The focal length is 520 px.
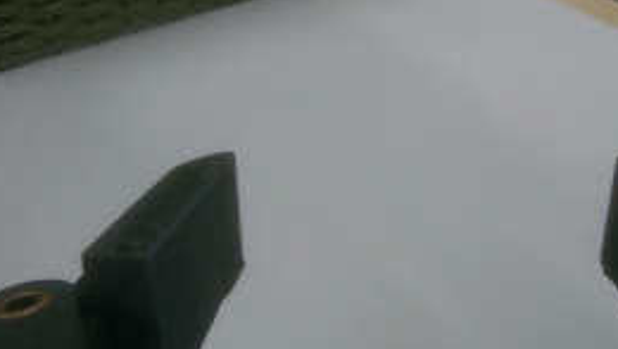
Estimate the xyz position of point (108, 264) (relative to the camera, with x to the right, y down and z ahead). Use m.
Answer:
(-0.025, 0.011, 0.070)

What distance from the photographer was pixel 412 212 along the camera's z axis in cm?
26.4

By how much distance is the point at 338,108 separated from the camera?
0.327m

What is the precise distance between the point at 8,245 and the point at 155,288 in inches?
8.85

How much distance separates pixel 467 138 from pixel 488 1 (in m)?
0.197

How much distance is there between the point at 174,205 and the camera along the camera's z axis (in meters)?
0.081

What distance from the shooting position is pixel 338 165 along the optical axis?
291 millimetres

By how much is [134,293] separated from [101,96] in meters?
0.301

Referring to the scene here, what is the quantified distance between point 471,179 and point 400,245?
63 mm

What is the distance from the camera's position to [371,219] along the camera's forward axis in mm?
262

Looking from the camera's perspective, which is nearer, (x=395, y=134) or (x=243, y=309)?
(x=243, y=309)

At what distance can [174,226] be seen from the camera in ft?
0.251

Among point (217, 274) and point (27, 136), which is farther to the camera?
point (27, 136)

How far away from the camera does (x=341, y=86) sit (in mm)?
344

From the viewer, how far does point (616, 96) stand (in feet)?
1.082

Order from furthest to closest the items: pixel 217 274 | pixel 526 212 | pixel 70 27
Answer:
1. pixel 70 27
2. pixel 526 212
3. pixel 217 274

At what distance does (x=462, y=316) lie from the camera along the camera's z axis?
0.724 feet

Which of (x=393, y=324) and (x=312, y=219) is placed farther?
(x=312, y=219)

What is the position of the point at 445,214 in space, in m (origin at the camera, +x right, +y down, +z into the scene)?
(0.071, 0.021, 0.261)

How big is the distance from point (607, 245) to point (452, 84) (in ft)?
0.844

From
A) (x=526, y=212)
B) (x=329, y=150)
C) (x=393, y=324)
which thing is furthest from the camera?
(x=329, y=150)

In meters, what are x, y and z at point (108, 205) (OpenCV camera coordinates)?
(-0.100, 0.015, 0.276)
